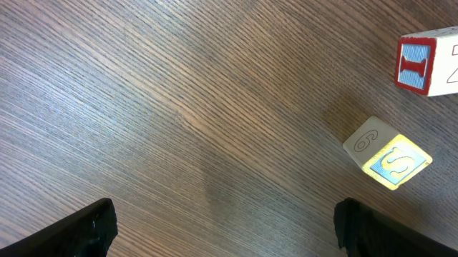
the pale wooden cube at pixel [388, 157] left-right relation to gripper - right
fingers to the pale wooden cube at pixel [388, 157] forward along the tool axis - 0.043m
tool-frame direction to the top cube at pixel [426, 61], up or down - up
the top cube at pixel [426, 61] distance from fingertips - 0.125m
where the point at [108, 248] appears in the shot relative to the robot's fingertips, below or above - below
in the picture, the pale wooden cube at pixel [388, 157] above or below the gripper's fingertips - above
